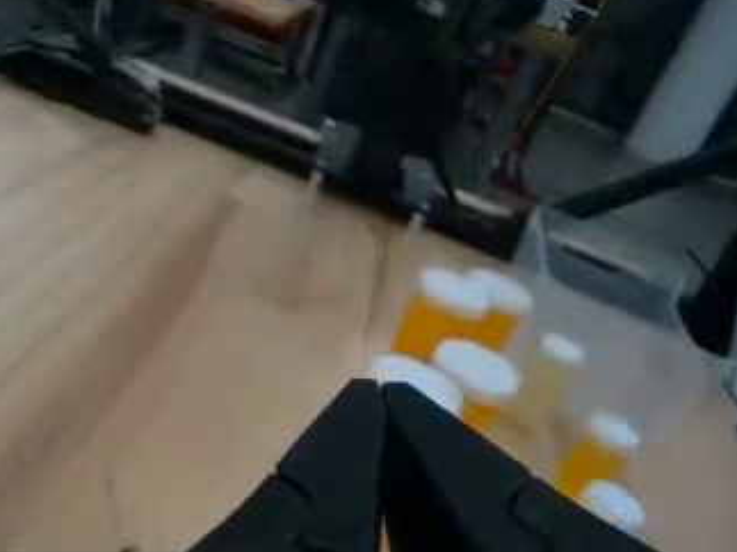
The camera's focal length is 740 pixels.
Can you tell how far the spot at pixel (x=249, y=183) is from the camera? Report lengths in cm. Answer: It's 67.0cm away.
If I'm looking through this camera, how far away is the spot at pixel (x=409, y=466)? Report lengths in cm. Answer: Roughly 8.3cm from the viewpoint.
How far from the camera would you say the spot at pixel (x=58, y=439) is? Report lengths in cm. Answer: That's 31.4cm.
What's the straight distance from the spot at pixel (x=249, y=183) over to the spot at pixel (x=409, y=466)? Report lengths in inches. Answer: approx 23.9in
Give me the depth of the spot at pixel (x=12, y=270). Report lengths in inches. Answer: Estimated at 16.1in.
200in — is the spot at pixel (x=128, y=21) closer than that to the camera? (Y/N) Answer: Y.
